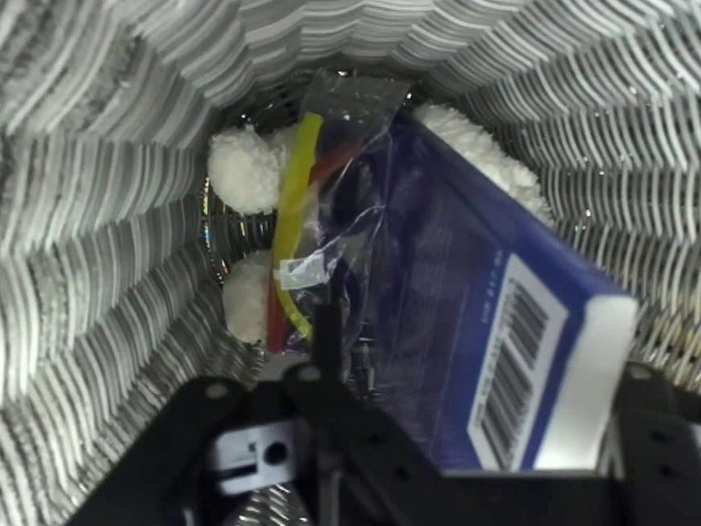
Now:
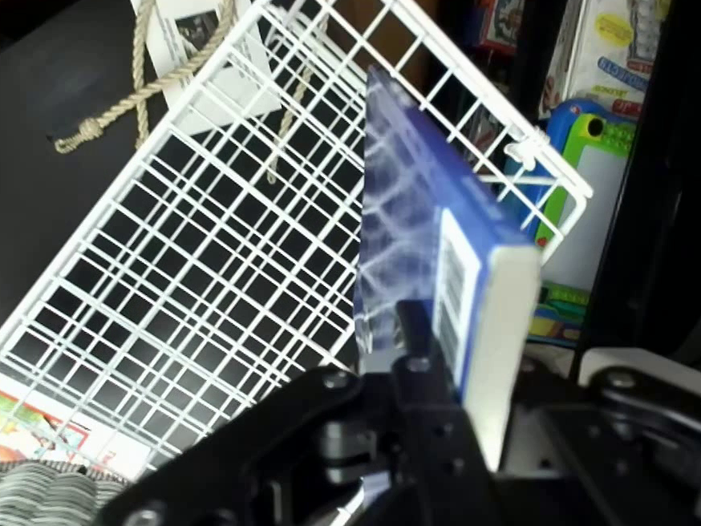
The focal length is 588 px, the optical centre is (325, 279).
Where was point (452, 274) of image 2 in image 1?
moved
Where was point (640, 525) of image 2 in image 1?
on the gripper
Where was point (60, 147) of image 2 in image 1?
out of view
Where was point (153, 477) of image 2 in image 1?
on the gripper
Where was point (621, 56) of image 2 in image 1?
out of view
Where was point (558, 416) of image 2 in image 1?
on the gripper
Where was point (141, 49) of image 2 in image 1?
out of view
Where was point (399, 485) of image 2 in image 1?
on the gripper
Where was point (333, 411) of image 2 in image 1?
on the gripper
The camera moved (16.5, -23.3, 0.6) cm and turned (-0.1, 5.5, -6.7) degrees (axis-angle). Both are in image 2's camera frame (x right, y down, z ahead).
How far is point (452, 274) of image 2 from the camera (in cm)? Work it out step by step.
In image 1: it moved, so can't triangulate
Depth ≈ 12.6 cm
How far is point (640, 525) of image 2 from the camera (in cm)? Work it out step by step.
In image 1: it moves with the camera, so can't triangulate
Depth ≈ 7.4 cm
